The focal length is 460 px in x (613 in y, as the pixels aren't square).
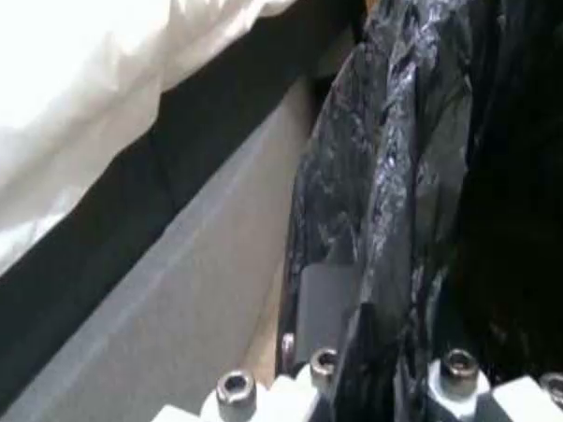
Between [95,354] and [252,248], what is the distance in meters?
0.286

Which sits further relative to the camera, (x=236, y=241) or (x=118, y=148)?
(x=236, y=241)

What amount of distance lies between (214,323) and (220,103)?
23.3 cm

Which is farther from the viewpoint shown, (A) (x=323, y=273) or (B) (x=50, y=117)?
(B) (x=50, y=117)

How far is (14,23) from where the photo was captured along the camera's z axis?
13.53 inches

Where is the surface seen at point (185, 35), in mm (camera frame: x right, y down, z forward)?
(-100, -139, 512)

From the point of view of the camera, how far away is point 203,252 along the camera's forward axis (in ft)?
1.854

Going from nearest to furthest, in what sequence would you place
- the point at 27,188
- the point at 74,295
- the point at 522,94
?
the point at 522,94
the point at 27,188
the point at 74,295

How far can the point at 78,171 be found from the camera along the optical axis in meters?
0.410

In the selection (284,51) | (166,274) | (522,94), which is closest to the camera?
(522,94)

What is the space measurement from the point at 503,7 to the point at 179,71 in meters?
0.455

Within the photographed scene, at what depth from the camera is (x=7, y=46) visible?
33.9 centimetres

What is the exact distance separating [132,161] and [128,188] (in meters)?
0.022

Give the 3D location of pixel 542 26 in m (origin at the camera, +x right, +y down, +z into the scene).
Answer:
(0.080, -0.043, 0.135)

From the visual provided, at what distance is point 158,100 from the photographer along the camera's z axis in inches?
19.76

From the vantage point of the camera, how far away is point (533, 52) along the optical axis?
0.141 metres

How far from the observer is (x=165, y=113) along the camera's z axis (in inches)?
21.92

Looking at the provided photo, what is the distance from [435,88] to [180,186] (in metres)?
0.496

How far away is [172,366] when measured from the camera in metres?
0.514

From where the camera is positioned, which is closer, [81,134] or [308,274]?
[308,274]

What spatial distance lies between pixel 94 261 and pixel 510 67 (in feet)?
1.367

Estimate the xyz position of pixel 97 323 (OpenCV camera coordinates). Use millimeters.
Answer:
(-173, 81, 449)

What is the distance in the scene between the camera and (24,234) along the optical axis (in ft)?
1.209
